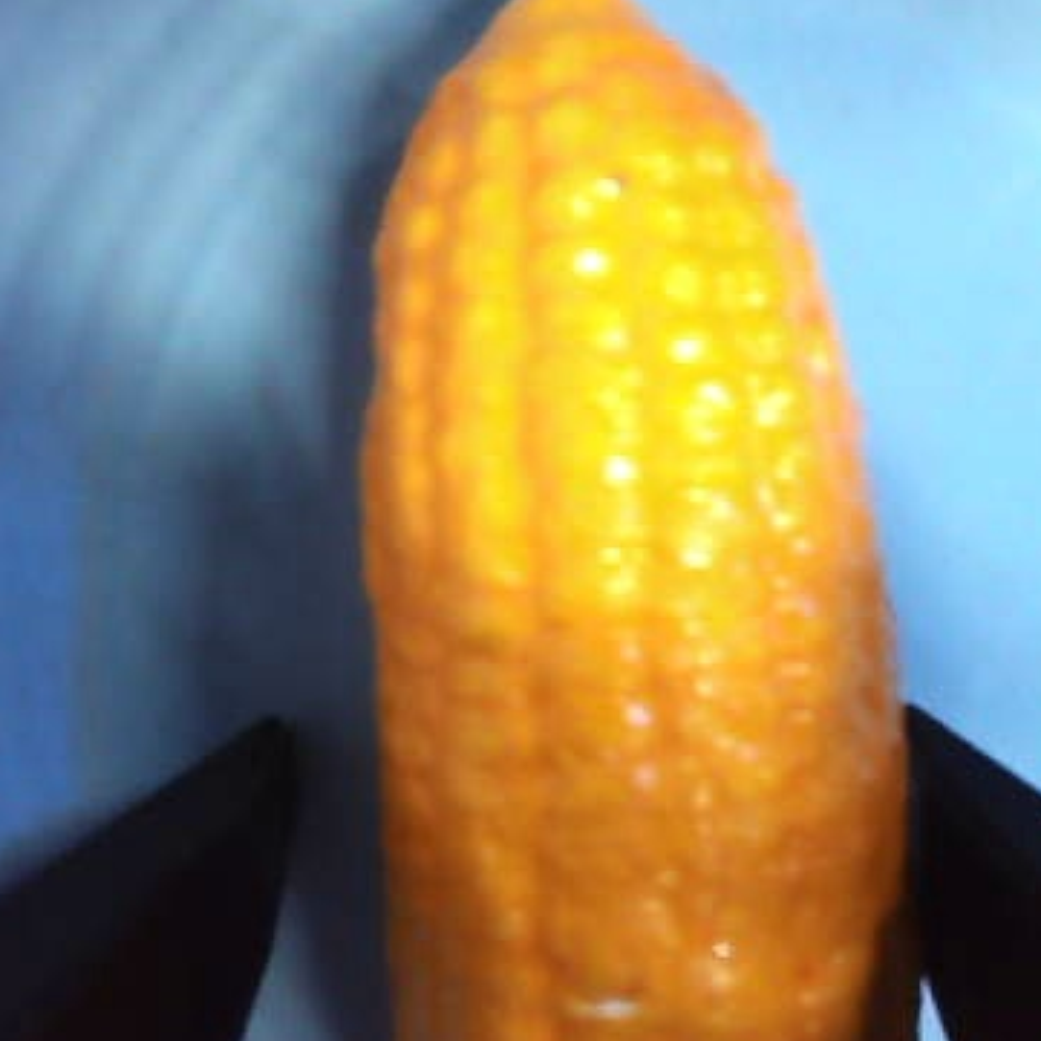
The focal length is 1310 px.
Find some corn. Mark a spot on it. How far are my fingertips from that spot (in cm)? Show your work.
Where the fingertips would meet: pixel (606, 748), depth ≈ 12.3 cm
Corn: pixel (647, 751), depth ≈ 9.3 cm
Ahead = object depth − fingertip depth = 9.3 − 12.3 = -3.0 cm
Right of the fingertips ≈ 0.3 cm
Down from the fingertips ≈ -0.7 cm
Distance = √(ahead² + right² + down²) = √((-3.0)² + 0.3² + (-0.7)²) = 3.1 cm
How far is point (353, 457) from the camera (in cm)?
12.7
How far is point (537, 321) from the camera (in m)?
0.096
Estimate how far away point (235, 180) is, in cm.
12.3
